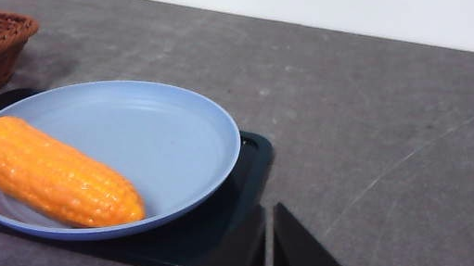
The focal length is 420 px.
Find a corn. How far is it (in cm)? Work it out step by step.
Pixel: (52, 173)
Opposite edges: (39, 211), (73, 147)
Size in pixels = √((73 - 39)² + (211 - 147)²) = 72 px
Real size ≈ 4.5 cm
Depth = focal length · real size / size in pixels = 420 · 4.5 / 72 = 26.2 cm
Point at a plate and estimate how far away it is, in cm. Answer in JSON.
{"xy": [177, 135], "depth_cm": 37.2}
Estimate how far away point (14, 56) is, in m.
0.420
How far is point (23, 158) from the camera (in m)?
0.269
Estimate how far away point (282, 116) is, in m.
0.444
